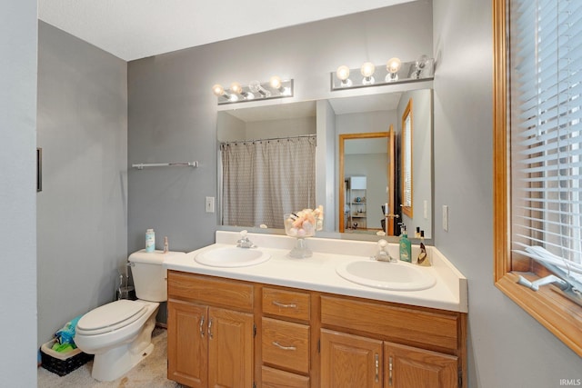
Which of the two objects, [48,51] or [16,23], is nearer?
[16,23]

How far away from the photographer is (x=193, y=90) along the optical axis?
2090 millimetres

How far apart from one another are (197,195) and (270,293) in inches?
46.3

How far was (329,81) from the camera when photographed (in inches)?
68.0

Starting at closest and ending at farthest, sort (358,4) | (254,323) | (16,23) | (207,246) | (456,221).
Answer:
(16,23) < (456,221) < (254,323) < (358,4) < (207,246)

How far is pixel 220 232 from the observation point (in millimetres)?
1993

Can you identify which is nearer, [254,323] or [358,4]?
[254,323]

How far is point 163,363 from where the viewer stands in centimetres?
178

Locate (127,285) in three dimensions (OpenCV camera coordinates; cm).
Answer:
(-153, 86, 229)

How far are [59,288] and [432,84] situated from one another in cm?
298

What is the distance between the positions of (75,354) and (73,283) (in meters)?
0.52

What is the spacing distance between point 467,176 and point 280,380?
4.27ft

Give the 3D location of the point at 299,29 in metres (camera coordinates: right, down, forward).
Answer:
(0.06, -1.21, 1.79)

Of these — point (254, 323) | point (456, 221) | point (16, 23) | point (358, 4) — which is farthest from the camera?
point (358, 4)

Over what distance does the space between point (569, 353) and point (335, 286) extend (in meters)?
0.76

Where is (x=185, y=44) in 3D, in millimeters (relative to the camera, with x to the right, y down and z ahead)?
(-876, -1240, 2018)

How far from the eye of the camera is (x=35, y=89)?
0.44 metres

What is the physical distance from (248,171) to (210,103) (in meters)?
0.66

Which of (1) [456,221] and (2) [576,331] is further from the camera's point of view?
(1) [456,221]

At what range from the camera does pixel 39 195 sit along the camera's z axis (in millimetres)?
1723

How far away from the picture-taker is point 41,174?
1.72 meters

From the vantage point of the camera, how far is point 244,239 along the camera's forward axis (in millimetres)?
1819

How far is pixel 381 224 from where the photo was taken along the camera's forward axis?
5.37ft
